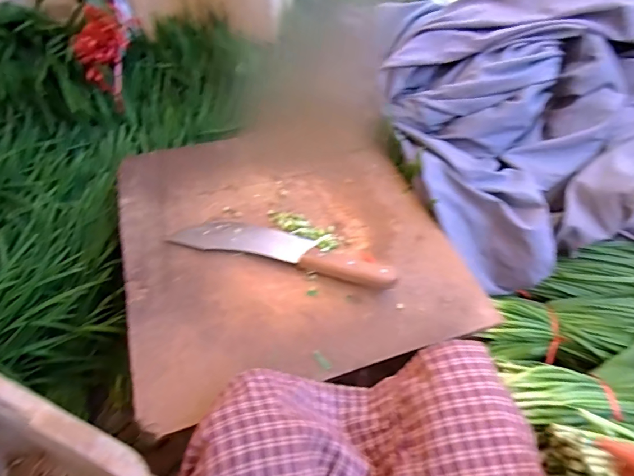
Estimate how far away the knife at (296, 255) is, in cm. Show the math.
Opposite edges: (179, 231), (397, 279)
Actual size across the view ~ 29.4 cm
Size in pixels = sqrt((397 - 179)**2 + (279 - 231)**2) = 223 px
Focal length ~ 400 px
Distance = focal length * actual size / size in pixels = 400 * 29.4 / 223 = 52.7 cm
